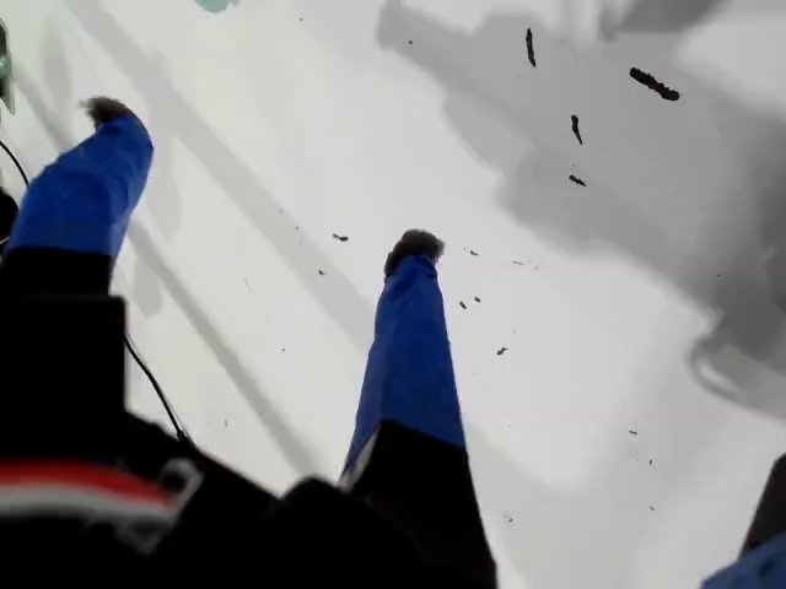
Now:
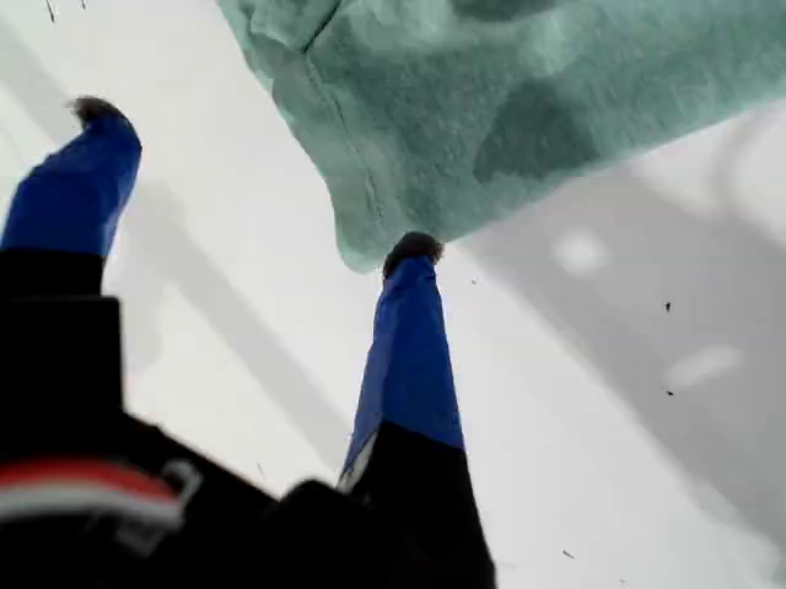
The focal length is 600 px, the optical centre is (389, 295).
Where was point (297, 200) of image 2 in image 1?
out of view
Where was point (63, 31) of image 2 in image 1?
out of view
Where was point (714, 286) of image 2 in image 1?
out of view
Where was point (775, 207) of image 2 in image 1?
out of view
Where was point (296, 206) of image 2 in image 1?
out of view
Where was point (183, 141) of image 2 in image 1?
out of view
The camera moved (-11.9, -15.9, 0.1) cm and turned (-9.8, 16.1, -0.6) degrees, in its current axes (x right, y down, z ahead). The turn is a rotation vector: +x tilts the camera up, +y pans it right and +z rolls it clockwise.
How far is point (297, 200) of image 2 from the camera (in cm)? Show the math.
Same point in image 1: out of view, so can't triangulate
Estimated depth ≈ 20.0 cm
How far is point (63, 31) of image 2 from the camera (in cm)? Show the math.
Same point in image 1: out of view, so can't triangulate
Estimated depth ≈ 21.4 cm
